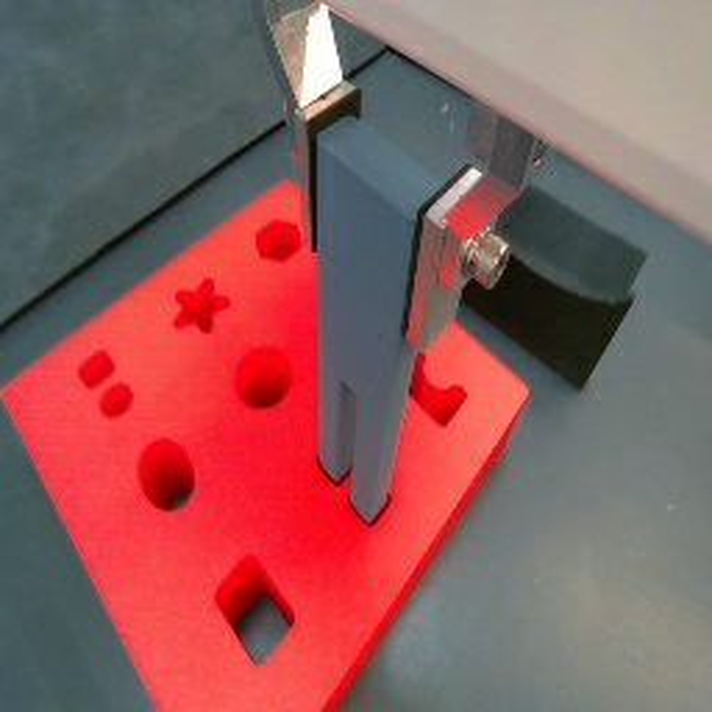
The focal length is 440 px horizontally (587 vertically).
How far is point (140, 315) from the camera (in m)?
0.29
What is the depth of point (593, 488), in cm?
29.0
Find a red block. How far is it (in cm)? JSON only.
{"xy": [243, 518], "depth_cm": 22.5}
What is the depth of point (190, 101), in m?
0.43
